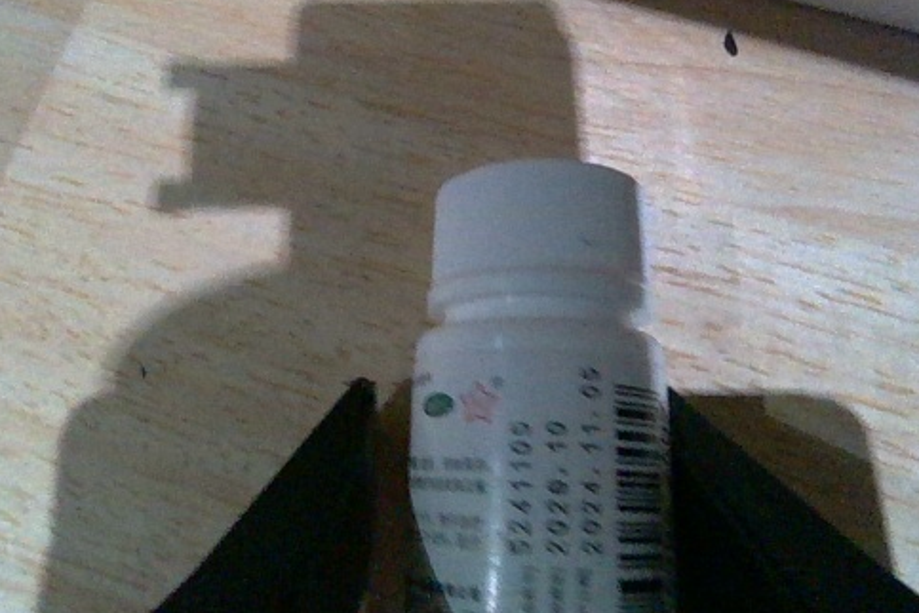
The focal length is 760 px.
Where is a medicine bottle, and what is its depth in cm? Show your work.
Position in the image: (537, 328)
Edge pixels: (411, 426), (666, 423)
Size in the image = sqrt((666 - 411)**2 + (426 - 423)**2) = 255 px
Real size ~ 2.9 cm
Depth = focal length * real size / size in the image = 760 * 2.9 / 255 = 8.6 cm
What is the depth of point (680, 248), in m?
0.11
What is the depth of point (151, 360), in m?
0.11
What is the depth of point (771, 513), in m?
0.07
